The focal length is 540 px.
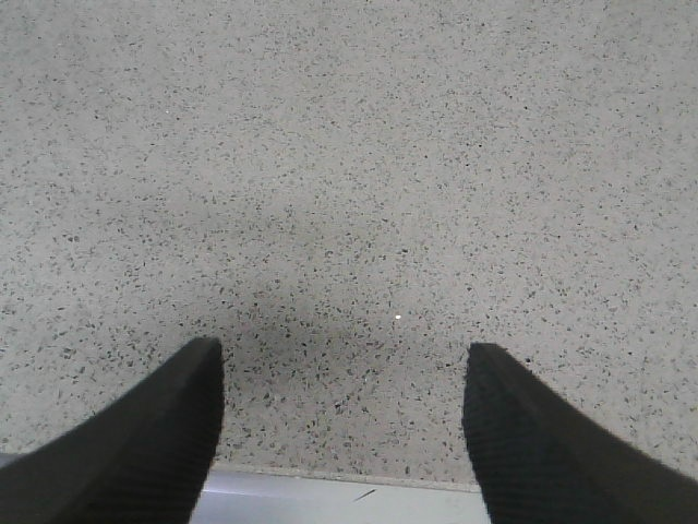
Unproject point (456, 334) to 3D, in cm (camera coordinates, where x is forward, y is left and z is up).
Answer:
(31.0, -6.4, -4.9)

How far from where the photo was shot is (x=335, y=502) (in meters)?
0.28

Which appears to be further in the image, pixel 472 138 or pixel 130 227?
pixel 472 138

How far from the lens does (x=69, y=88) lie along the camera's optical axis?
372mm

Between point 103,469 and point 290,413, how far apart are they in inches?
8.92

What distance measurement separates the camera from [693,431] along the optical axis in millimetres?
294

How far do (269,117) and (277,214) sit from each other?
79 millimetres

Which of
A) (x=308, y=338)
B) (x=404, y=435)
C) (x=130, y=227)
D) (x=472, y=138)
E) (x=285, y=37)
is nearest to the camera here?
(x=404, y=435)

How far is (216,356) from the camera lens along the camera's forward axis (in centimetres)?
10.9

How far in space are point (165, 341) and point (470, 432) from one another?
0.22 m

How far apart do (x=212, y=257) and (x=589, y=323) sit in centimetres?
22.7

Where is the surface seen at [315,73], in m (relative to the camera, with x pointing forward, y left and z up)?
(0.395, 0.022, 0.129)

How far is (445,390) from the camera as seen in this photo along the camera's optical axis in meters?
0.29

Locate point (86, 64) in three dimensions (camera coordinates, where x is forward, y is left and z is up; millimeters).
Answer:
(383, 183, 130)

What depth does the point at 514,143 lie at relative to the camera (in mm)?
378

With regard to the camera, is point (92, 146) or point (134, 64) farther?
point (134, 64)

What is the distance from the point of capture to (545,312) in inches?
12.59

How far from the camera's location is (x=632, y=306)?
32.5 centimetres

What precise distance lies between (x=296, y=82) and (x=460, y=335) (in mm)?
214

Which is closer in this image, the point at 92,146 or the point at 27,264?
the point at 27,264

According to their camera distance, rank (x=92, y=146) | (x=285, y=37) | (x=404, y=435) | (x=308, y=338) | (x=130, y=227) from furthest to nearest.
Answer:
(x=285, y=37), (x=92, y=146), (x=130, y=227), (x=308, y=338), (x=404, y=435)

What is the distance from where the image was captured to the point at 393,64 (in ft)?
1.32

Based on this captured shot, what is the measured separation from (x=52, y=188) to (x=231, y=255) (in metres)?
0.12
